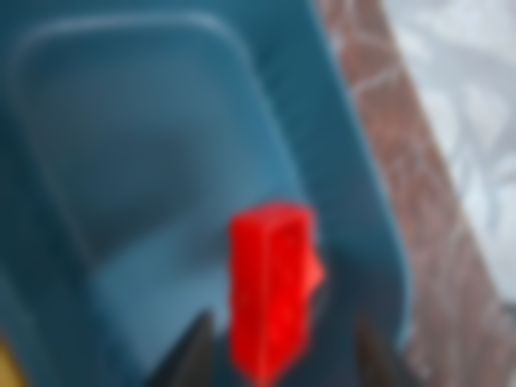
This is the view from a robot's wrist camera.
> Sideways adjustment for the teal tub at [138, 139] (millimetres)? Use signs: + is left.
79
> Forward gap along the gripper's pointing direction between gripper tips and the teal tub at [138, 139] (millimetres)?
79
